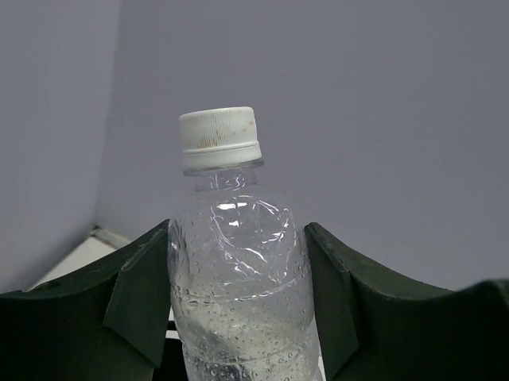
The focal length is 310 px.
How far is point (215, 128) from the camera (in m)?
0.107
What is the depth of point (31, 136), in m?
0.436
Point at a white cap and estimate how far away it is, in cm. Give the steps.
Pixel: (218, 136)
Edge pixels: (182, 141), (256, 133)
Apparent size = √((256 − 182)² + (141 − 133)²) = 74 px
Physical size ≈ 2.7 cm
Depth = focal length × physical size / apparent size = 310 × 2.7 / 74 = 11.3 cm
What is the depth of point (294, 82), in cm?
47.0
